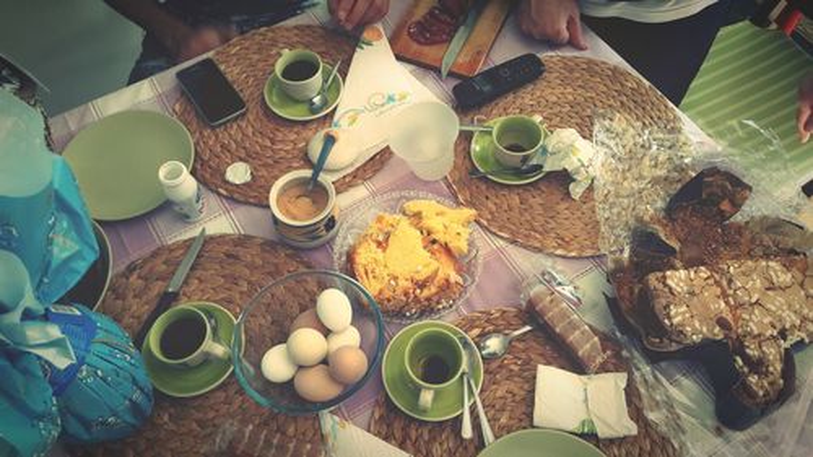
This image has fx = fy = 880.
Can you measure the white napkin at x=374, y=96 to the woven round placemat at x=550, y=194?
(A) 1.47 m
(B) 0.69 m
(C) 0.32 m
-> C
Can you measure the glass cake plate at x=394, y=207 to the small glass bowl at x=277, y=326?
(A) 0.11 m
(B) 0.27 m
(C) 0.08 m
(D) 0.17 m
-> B
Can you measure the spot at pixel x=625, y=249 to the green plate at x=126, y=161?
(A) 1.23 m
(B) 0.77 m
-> B
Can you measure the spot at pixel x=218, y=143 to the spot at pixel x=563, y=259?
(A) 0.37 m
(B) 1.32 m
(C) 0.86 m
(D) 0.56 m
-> D
